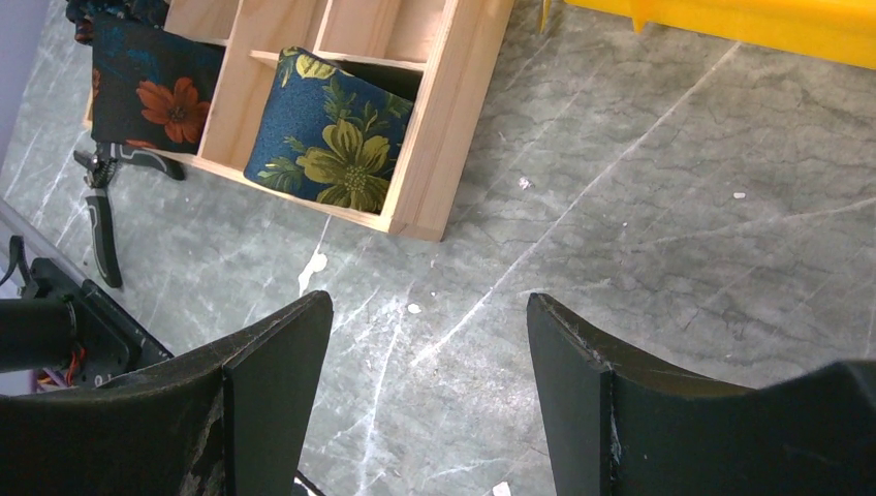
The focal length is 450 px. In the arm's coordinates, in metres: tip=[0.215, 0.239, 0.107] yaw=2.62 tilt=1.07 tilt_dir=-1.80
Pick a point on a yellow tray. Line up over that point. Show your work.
Yellow tray: at (816, 26)
Where the gripper would land: (523, 303)
Offset right in the picture ≈ 0.126 m
Offset up in the picture ≈ 0.102 m
Picture right, in the arm's axes = (cos(yaw), sin(yaw)) = (cos(2.62), sin(2.62)) = (-0.867, 0.498)
Picture up, in the arm's axes = (-sin(yaw), cos(yaw)) = (-0.498, -0.867)
Move = offset right × picture right + offset up × picture up = 0.126 × (-0.867, 0.498) + 0.102 × (-0.498, -0.867) = (-0.160, -0.026) m
Goal = tip + move = (0.215, 0.239) + (-0.160, -0.026) = (0.055, 0.213) m
Length of the move = √((-0.160)² + (-0.026)²) = 0.162 m
Lined up before the move (within 0.02 m)? 0.162 ≥ 0.02, so no
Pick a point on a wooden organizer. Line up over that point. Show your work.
Wooden organizer: at (442, 41)
Where the gripper would land: (523, 303)
Offset right in the picture ≈ -0.016 m
Offset up in the picture ≈ 0.119 m
Picture right, in the arm's axes = (cos(yaw), sin(yaw)) = (cos(2.62), sin(2.62)) = (-0.867, 0.498)
Picture up, in the arm's axes = (-sin(yaw), cos(yaw)) = (-0.498, -0.867)
Move = offset right × picture right + offset up × picture up = -0.016 × (-0.867, 0.498) + 0.119 × (-0.498, -0.867) = (-0.045, -0.111) m
Goal = tip + move = (0.215, 0.239) + (-0.045, -0.111) = (0.170, 0.128) m
Length of the move = √((-0.045)² + (-0.111)²) = 0.120 m
Lined up before the move (within 0.02 m)? 0.120 ≥ 0.02, so no
